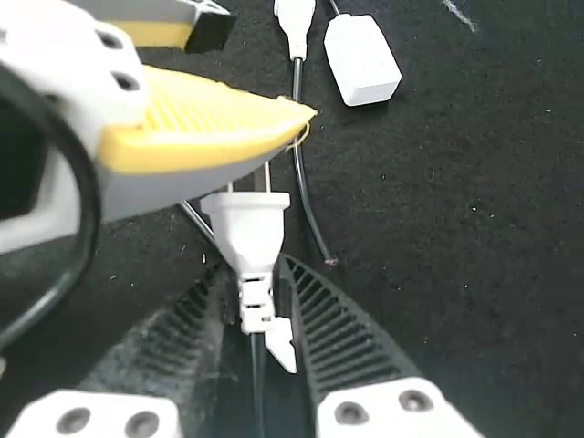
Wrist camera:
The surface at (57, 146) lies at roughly 6.2 cm from the camera.
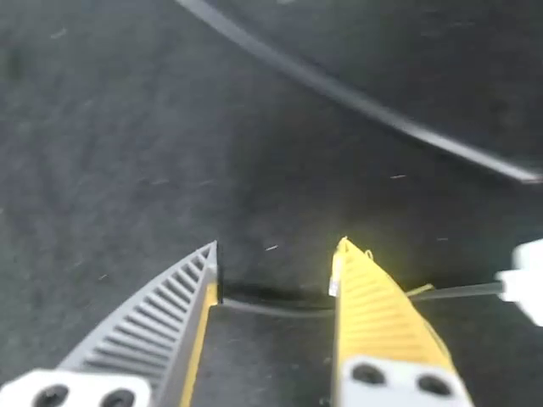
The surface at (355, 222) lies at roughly 14.4 cm from the camera.
